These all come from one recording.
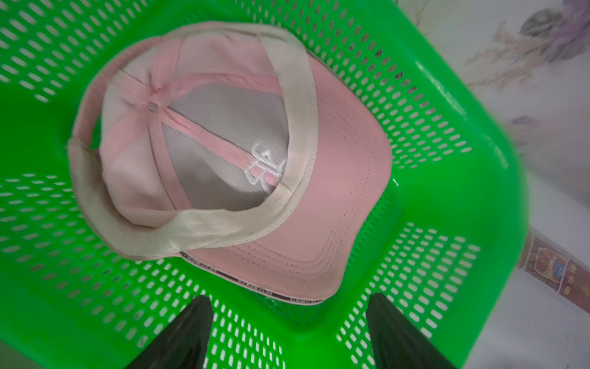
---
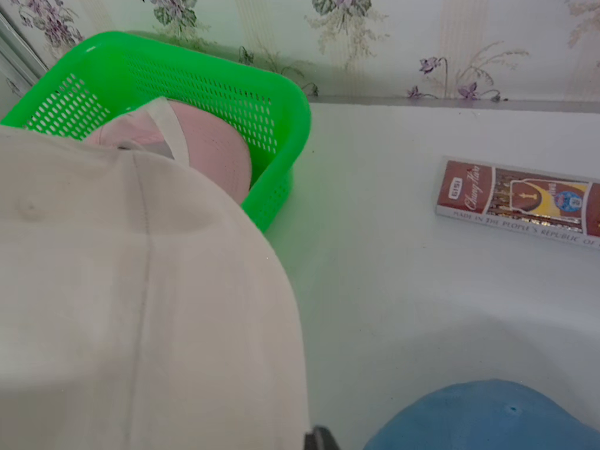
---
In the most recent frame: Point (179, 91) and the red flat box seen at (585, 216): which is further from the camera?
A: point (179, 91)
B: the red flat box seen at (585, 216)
A
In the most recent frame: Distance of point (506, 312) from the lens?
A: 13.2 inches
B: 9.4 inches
A
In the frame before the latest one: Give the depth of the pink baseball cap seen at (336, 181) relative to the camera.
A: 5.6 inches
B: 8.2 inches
B
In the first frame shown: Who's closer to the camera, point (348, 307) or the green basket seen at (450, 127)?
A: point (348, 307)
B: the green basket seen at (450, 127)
B
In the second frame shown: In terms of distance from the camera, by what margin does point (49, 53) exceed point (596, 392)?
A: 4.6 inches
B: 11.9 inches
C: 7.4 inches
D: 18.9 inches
B
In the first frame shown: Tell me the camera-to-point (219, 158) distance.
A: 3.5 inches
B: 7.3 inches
B
